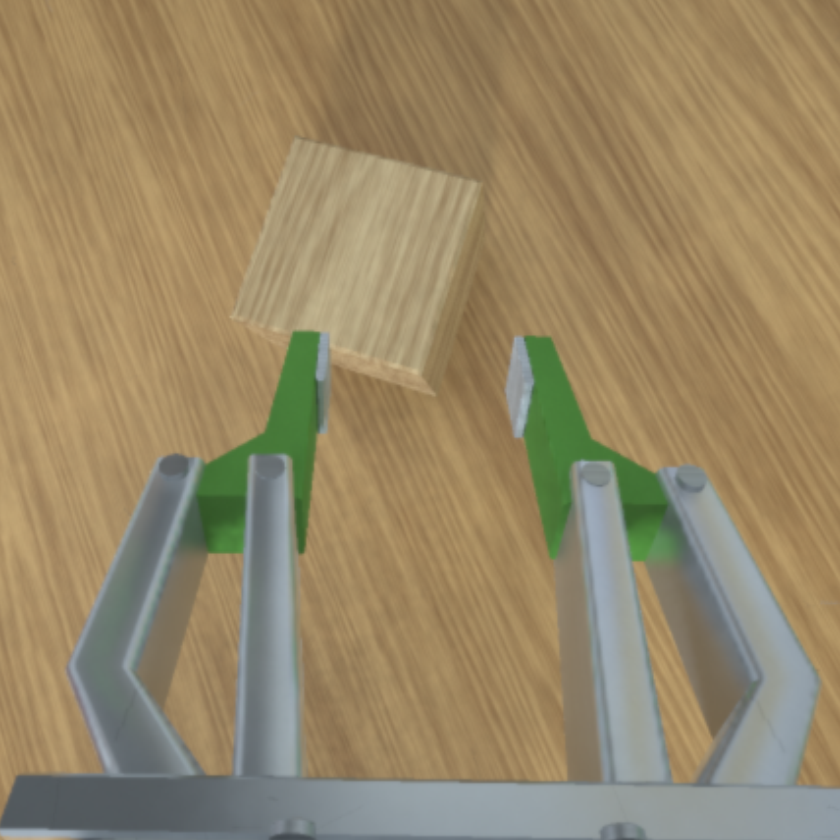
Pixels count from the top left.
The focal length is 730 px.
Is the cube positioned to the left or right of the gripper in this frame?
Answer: left
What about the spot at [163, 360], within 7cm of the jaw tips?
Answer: no
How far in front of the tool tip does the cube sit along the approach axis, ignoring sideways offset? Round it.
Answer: 5cm
